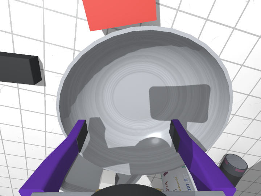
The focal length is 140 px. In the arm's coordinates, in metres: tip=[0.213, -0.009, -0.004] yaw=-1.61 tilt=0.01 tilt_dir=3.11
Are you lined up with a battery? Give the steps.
Battery: pixel (233, 168)
Where the gripper would land: (128, 107)
Offset right in the picture: about 0.174 m
Offset up in the picture: about -0.102 m
Picture right, in the arm's axes = (cos(yaw), sin(yaw)) = (cos(-1.61), sin(-1.61)) = (-0.039, -0.999)
Picture up, in the arm's axes = (-sin(yaw), cos(yaw)) = (0.999, -0.039)
Move = offset right * picture right + offset up * picture up = 0.174 * (-0.039, -0.999) + (-0.102) * (0.999, -0.039) = (-0.109, -0.170) m
New position = tip + move = (0.213, -0.009) + (-0.109, -0.170) = (0.104, -0.179) m
Length of the move = sqrt((-0.109)^2 + (-0.170)^2) = 0.202 m
Lined up (within 0.02 m)? 0.202 >= 0.02, so no
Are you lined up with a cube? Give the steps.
Cube: pixel (107, 179)
Where the gripper would land: (128, 107)
Offset right in the picture: about -0.038 m
Offset up in the picture: about -0.143 m
Picture right, in the arm's axes = (cos(yaw), sin(yaw)) = (cos(-1.61), sin(-1.61)) = (-0.039, -0.999)
Picture up, in the arm's axes = (-sin(yaw), cos(yaw)) = (0.999, -0.039)
Move = offset right * picture right + offset up * picture up = -0.038 * (-0.039, -0.999) + (-0.143) * (0.999, -0.039) = (-0.141, 0.044) m
New position = tip + move = (0.213, -0.009) + (-0.141, 0.044) = (0.072, 0.035) m
Length of the move = sqrt((-0.141)^2 + 0.044^2) = 0.148 m
Lined up (within 0.02 m)? 0.148 >= 0.02, so no
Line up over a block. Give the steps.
Block: pixel (19, 68)
Where the gripper would land: (128, 107)
Offset right in the picture: about -0.125 m
Offset up in the picture: about 0.060 m
Picture right, in the arm's axes = (cos(yaw), sin(yaw)) = (cos(-1.61), sin(-1.61)) = (-0.039, -0.999)
Picture up, in the arm's axes = (-sin(yaw), cos(yaw)) = (0.999, -0.039)
Move = offset right * picture right + offset up * picture up = -0.125 * (-0.039, -0.999) + 0.060 * (0.999, -0.039) = (0.065, 0.123) m
New position = tip + move = (0.213, -0.009) + (0.065, 0.123) = (0.278, 0.114) m
Length of the move = sqrt(0.065^2 + 0.123^2) = 0.139 m
Lined up to begin with (within 0.02 m)? 0.139 >= 0.02, so no
